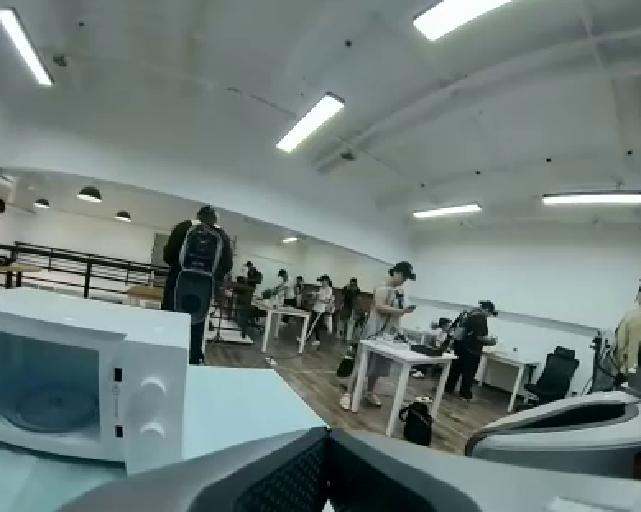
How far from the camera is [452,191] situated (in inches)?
154.91

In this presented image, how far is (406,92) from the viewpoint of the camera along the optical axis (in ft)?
8.402

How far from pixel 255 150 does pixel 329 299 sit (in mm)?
2866

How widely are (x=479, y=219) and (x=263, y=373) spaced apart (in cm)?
473.5

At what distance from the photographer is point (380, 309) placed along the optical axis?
7.589 ft

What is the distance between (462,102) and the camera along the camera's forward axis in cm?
227.8

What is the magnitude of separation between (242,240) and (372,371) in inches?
137.60

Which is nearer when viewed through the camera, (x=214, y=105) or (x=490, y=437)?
(x=490, y=437)

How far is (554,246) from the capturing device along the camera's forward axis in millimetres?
3214

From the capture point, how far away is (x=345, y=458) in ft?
0.240

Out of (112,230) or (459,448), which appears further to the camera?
(112,230)

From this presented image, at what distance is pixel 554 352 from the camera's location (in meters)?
2.567

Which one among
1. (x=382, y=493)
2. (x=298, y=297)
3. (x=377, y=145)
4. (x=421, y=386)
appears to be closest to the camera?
(x=382, y=493)

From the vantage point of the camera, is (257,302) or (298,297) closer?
(257,302)

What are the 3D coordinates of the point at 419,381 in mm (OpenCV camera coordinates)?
(1510, 1845, 3218)

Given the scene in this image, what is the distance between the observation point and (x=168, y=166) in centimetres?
329.2

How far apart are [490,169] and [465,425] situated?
132.36 inches

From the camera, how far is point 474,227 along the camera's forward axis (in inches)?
175.53

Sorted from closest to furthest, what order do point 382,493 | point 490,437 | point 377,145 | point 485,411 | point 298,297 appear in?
point 382,493 → point 490,437 → point 485,411 → point 377,145 → point 298,297

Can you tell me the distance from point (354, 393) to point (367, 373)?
0.251 m

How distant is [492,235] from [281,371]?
4.352m

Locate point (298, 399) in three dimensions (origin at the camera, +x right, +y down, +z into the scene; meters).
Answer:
(-0.077, 0.473, 0.726)

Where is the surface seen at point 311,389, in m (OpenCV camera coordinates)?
(-0.105, 1.425, 2.383)
